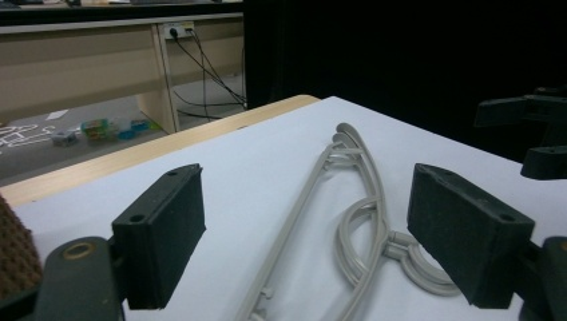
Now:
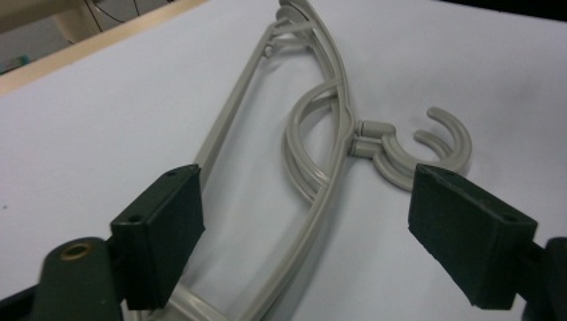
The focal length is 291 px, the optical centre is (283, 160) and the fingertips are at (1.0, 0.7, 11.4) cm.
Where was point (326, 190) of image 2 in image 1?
[367, 277]
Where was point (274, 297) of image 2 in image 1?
out of view
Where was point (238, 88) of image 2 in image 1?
[306, 188]
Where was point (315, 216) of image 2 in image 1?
[359, 294]
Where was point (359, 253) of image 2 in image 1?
out of view
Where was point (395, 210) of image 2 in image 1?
[416, 304]
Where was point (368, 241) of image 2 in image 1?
out of view
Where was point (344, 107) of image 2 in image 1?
[381, 218]
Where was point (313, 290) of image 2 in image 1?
out of view
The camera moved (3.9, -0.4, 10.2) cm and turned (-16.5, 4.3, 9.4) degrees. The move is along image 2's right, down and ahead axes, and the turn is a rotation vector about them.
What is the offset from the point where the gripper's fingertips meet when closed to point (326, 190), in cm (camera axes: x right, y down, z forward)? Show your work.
Match in image 1: (367, 277)
Lens distortion: small
Without the rotation = (367, 277) rotated by (16.5, -4.3, -9.4) degrees = (349, 175)
Disparity in x = 349 - 326 = 23 px
Pixels from centre = 349 - 283 = 66 px
Depth = (focal length × move right - pixels from centre × move ahead) / disparity = (291 × 3.9 - 66 × 10.2) / 23 = (1134.9 - 673.2) / 23 = 461.7 / 23 = 20.1 cm
Right of the camera = (x - centre x) × depth / focal length = (326 - 283) × 20.1 / 291 = 3.0 cm
Down from the camera = (y - centre y) × depth / focal length = (190 - 160) × 20.1 / 291 = 2.1 cm
From the fingertips = (right, down, depth) - fingertips = (3.0, 2.1, 20.1) - (1.0, 0.7, 11.4) = (2.0, 1.4, 8.7) cm
Would closing now pinch that exact spot? no
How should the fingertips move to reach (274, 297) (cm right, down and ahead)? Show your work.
Match in image 1: out of view, so can't triangulate
Depth by eye ≈ 16.3 cm
Right of the camera = (x - centre x) × depth / focal length = (274 - 283) × 16.3 / 291 = -0.5 cm
Down from the camera = (y - centre y) × depth / focal length = (297 - 160) × 16.3 / 291 = 7.7 cm
From the fingertips = (right, down, depth) - fingertips = (-0.5, 7.7, 16.3) - (1.0, 0.7, 11.4) = (-1.5, 7.0, 4.9) cm
Would closing now pinch that exact spot? no
